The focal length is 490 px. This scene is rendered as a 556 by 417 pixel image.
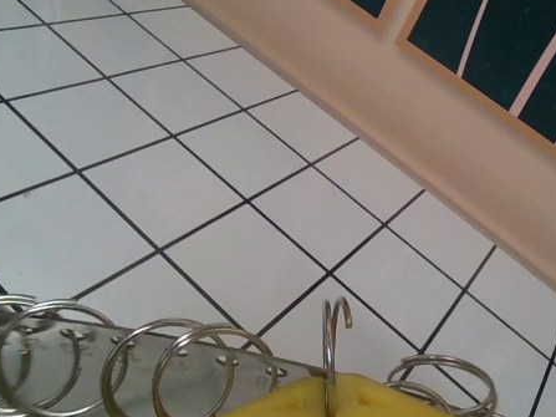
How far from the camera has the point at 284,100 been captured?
0.589 m

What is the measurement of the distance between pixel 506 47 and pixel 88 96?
1.355ft

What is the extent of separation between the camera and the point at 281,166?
0.501 metres

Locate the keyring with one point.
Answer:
(161, 369)

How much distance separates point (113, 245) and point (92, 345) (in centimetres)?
25.5

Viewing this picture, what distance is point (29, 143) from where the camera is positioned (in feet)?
1.367

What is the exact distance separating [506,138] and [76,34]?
475 millimetres

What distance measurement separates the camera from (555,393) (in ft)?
1.313

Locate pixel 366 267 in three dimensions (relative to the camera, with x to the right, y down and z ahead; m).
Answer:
(0.080, 0.053, 0.437)

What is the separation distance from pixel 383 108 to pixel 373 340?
0.316 m

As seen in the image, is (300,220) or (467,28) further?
(467,28)

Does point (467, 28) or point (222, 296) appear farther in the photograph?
point (467, 28)

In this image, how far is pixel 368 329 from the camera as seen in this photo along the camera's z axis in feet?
1.277

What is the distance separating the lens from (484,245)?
51.5 centimetres

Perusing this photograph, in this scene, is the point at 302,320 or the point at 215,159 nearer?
the point at 302,320

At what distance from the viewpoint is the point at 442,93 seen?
54.3cm

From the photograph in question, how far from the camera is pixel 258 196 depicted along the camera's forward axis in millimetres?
458

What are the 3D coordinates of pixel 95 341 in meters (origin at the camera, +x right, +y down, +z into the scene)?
(-0.046, 0.034, 0.127)
